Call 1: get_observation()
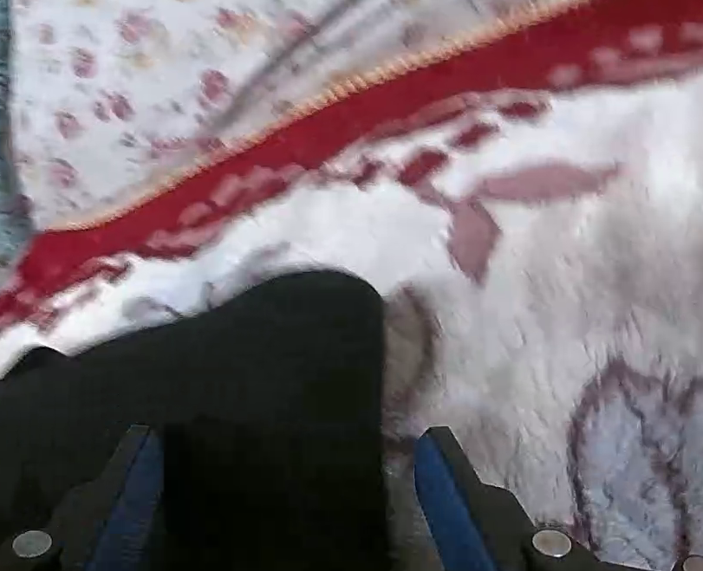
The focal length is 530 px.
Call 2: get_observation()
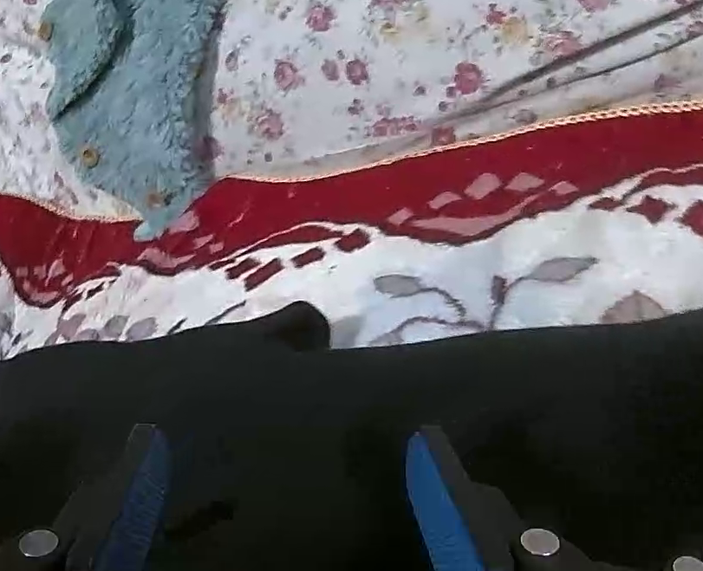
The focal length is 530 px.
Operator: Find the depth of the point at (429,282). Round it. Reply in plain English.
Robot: It's about 11 in away.
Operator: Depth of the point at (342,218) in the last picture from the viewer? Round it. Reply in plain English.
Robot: I'd estimate 15 in.
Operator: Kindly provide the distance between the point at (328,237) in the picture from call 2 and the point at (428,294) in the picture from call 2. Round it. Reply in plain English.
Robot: It comes to 4 in.
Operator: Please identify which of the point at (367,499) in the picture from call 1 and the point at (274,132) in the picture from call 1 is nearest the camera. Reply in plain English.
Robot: That would be the point at (367,499) in the picture from call 1.
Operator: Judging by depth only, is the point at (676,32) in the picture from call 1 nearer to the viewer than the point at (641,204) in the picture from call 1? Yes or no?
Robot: No.
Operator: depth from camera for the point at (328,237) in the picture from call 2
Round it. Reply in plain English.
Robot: Looks like 14 in.
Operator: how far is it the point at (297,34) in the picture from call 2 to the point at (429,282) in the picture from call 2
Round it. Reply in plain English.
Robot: Best guess: 11 in.
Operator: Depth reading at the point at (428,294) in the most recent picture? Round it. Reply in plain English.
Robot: About 11 in from the camera.
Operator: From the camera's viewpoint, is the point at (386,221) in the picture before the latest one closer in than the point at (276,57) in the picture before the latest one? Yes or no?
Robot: Yes.
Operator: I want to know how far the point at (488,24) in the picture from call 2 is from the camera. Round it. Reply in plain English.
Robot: Depth: 14 in.
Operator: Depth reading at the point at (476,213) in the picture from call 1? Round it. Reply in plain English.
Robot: Maybe 8 in.
